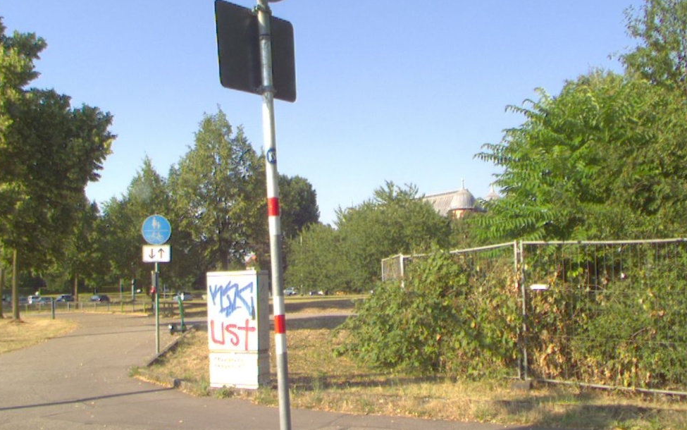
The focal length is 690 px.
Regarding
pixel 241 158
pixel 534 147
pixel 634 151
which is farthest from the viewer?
pixel 241 158

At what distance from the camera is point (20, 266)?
30.3 m

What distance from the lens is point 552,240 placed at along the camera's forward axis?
10.7 meters

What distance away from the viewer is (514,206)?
34.7 ft

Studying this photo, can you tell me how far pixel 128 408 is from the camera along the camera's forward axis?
7.94 meters

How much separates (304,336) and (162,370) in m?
7.85

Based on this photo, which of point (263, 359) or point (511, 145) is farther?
point (511, 145)

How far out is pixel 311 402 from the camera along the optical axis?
7.77 meters

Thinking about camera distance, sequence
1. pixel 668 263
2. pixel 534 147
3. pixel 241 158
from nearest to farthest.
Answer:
pixel 668 263 < pixel 534 147 < pixel 241 158

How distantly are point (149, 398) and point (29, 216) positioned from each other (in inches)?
792

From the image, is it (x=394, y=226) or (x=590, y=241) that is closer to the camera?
(x=590, y=241)

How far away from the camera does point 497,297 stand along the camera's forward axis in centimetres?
944

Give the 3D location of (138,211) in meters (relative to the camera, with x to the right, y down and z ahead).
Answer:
(-11.95, -0.16, 39.84)

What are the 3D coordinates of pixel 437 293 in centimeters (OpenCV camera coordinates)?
(151, 123, 1123)

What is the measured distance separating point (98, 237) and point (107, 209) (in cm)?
832

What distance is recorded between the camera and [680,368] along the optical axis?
845cm

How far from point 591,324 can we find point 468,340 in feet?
5.62

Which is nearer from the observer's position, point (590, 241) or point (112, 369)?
point (590, 241)

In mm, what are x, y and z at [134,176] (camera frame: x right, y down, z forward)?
(-12724, -2231, 41780)

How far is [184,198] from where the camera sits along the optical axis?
95.5ft

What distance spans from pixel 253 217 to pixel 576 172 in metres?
20.6

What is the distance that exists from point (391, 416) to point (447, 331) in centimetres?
417

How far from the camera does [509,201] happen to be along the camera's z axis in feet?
34.2
